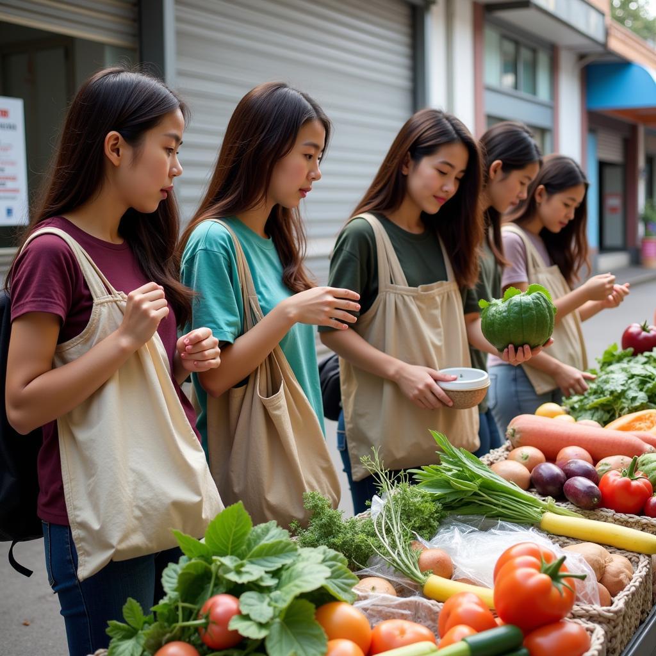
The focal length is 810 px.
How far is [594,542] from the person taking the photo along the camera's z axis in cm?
235

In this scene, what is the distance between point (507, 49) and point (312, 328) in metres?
12.2

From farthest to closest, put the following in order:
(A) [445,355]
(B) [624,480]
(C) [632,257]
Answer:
(C) [632,257], (A) [445,355], (B) [624,480]

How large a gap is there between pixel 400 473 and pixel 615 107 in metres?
16.6

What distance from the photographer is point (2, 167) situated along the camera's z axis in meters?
5.50

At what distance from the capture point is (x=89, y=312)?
1915 millimetres

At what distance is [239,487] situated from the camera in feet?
7.68

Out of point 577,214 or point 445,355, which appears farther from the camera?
point 577,214

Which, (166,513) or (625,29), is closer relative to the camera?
(166,513)

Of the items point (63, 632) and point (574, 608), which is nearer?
point (574, 608)

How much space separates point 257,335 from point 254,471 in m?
0.39

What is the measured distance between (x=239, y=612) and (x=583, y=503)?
4.65 feet

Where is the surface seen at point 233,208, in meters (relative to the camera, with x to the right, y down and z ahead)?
(-0.29, -0.37, 2.51)

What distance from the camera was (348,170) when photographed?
30.6 ft

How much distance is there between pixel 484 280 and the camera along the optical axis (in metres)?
3.48

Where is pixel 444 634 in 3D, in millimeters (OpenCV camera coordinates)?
(245, 645, 1711)

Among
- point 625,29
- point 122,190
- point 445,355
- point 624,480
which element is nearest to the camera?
point 122,190

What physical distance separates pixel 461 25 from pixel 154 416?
35.3ft

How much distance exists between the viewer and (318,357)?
8953 mm

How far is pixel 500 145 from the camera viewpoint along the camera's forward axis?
3768mm

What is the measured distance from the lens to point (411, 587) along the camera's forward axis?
203cm

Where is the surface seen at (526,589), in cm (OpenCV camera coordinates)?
(39, 51, 160)

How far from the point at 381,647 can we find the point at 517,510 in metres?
0.92
